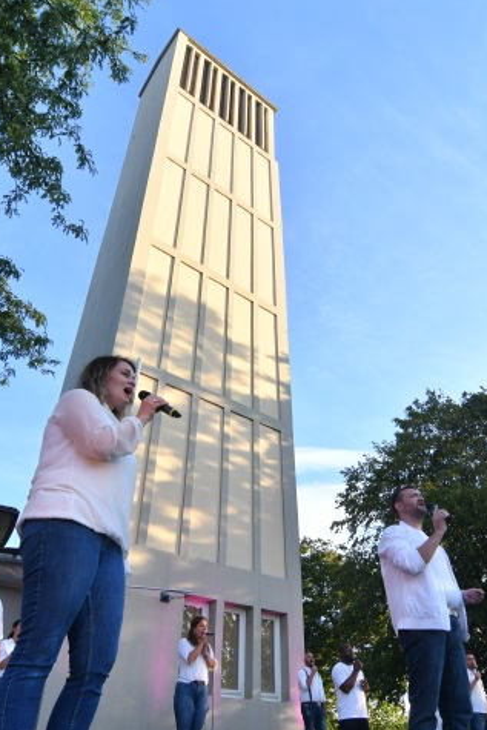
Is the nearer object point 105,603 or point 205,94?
point 105,603

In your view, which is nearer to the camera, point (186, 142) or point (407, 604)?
point (407, 604)

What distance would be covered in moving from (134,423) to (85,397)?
0.76 ft

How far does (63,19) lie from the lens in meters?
8.90

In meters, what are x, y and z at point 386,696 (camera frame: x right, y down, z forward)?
(4.34, 10.08, 19.82)

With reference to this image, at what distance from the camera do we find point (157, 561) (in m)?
13.5

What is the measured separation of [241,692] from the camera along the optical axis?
13.6 m

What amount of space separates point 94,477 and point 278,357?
1625 centimetres

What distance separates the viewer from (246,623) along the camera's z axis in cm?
1454

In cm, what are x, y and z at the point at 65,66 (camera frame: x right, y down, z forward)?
(-240, -400, 944)

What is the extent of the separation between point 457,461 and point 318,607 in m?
12.2

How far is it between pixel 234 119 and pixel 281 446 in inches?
442

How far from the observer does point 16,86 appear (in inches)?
369

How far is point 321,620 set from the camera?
29984 millimetres

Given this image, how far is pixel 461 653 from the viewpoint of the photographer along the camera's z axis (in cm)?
389

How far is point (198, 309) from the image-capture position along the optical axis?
17.5 meters

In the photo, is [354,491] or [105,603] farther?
[354,491]

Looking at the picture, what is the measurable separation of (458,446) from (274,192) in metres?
10.5

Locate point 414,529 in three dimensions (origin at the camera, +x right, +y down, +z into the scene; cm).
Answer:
(109, 105, 422)

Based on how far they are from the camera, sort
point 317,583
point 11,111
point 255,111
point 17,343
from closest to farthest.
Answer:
point 11,111 → point 17,343 → point 255,111 → point 317,583

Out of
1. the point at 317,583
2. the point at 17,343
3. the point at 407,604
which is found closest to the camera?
the point at 407,604

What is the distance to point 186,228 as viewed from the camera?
18.4 m

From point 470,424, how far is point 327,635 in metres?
12.0
